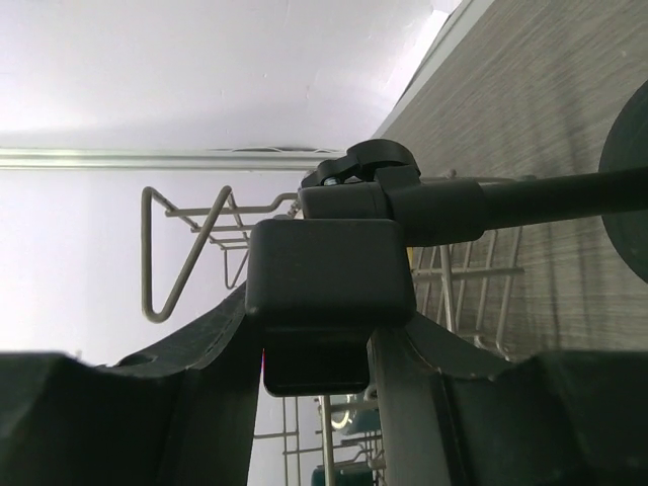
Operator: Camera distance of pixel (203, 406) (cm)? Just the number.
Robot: 7.4
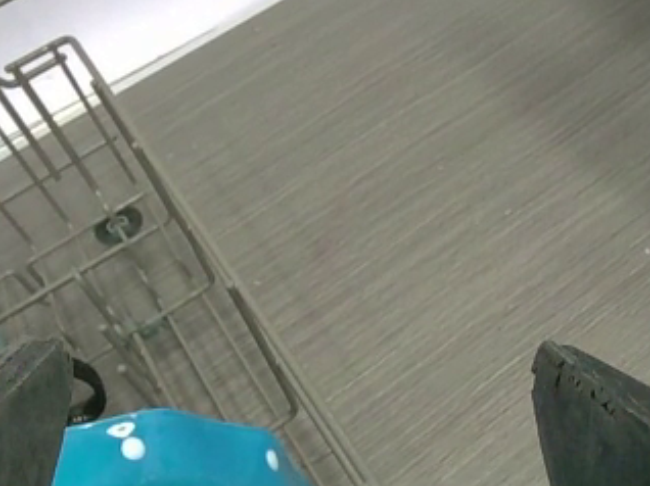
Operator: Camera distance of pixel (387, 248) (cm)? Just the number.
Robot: 53.7
